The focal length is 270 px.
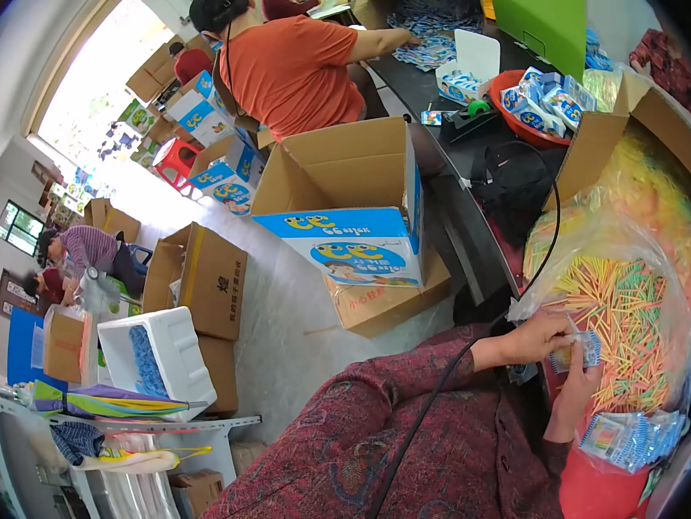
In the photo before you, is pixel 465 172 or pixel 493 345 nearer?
pixel 493 345

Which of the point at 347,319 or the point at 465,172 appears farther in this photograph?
the point at 347,319

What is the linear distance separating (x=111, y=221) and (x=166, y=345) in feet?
7.115

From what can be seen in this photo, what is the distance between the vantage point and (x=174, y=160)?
71.38 inches

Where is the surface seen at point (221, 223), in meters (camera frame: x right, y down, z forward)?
(-0.861, -0.250, 1.695)

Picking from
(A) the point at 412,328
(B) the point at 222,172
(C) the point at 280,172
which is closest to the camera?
(C) the point at 280,172

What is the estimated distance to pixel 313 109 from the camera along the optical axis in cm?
61.8

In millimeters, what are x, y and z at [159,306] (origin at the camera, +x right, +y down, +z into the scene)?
(-1007, 247, 1170)

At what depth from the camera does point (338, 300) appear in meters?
0.911

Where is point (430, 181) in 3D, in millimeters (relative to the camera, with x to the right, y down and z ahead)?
(334, -309, 982)

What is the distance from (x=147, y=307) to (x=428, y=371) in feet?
4.454

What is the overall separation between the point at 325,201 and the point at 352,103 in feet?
1.050

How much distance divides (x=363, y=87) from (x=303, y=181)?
505 millimetres

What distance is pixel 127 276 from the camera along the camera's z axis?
1232 millimetres

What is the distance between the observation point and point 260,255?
1.483 meters

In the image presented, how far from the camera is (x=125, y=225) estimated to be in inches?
79.89

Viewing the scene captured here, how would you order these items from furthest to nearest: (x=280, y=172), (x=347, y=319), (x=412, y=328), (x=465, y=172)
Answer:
(x=412, y=328), (x=347, y=319), (x=280, y=172), (x=465, y=172)

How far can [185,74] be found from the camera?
1.879 m

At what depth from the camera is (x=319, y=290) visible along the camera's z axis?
4.108 feet

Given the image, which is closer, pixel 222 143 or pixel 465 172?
pixel 465 172

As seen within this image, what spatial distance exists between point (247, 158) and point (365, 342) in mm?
1196

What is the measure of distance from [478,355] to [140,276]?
175.8 centimetres

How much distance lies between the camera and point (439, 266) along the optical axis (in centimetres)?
82.0
